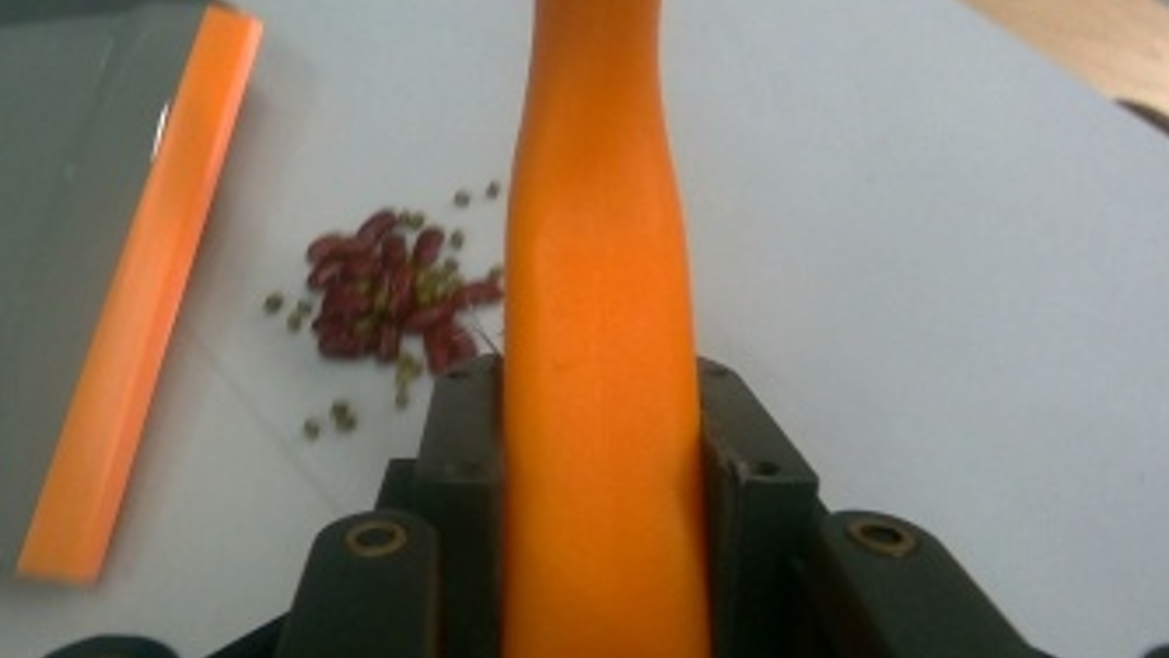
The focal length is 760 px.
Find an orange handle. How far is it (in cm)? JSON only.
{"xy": [603, 526], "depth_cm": 8.1}
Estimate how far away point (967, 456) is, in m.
0.215
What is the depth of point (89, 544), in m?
0.181
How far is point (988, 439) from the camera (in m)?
0.218
